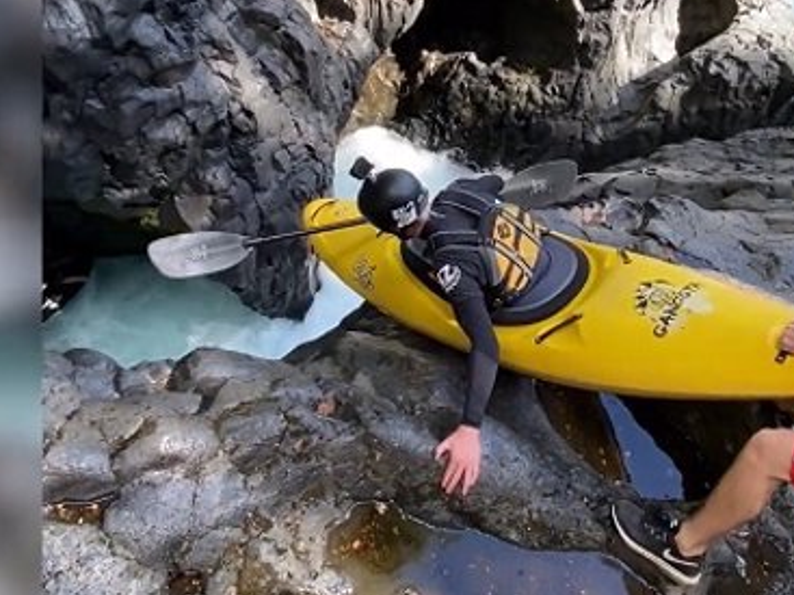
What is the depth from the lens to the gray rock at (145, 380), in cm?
186.7
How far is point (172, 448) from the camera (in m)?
1.616
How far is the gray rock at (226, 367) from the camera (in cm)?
187.9
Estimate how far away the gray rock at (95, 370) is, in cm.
185.4
